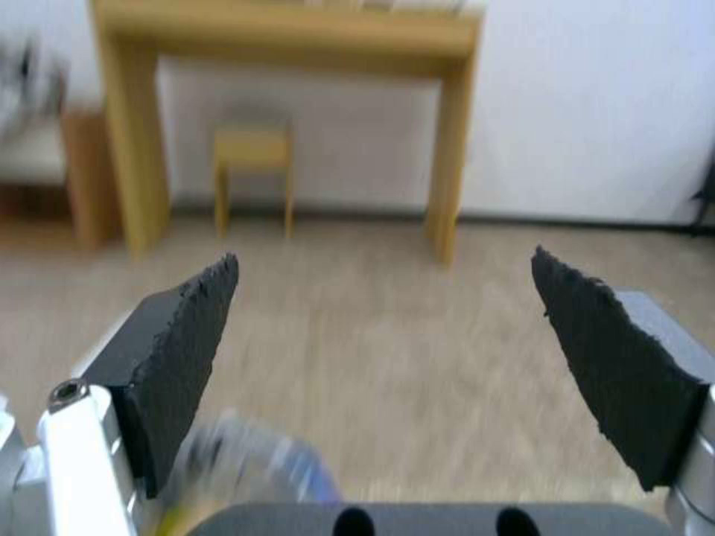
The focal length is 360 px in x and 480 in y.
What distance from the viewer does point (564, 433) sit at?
985 mm

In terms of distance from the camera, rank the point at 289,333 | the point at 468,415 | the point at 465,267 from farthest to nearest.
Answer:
the point at 465,267 > the point at 289,333 > the point at 468,415

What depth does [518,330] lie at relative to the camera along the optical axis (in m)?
1.376

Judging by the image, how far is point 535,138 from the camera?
186.1 centimetres

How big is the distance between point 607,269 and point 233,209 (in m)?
1.947

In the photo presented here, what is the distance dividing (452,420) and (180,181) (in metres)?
1.622

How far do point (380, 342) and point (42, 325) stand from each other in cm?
123.4

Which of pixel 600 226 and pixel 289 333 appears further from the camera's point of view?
pixel 600 226

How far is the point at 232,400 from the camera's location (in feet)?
3.470

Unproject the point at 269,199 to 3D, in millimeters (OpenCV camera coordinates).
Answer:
(-482, -277, 1954)

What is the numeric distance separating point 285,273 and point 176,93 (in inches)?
34.50

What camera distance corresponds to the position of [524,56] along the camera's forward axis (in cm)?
174.7

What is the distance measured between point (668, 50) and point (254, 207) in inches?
85.34

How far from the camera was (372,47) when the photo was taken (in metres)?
1.385

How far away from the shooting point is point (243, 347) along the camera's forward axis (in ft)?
4.129

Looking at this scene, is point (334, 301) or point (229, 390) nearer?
point (229, 390)

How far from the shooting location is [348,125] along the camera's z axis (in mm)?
1859

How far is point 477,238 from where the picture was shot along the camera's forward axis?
2.058 m

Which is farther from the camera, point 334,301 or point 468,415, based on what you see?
point 334,301

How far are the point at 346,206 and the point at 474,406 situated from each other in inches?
44.87

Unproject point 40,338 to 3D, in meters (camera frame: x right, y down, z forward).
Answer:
(-1.108, 0.186, 1.253)

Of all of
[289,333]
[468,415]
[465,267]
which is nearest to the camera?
[468,415]

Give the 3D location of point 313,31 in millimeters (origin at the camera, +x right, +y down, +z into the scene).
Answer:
(-168, -654, 1336)
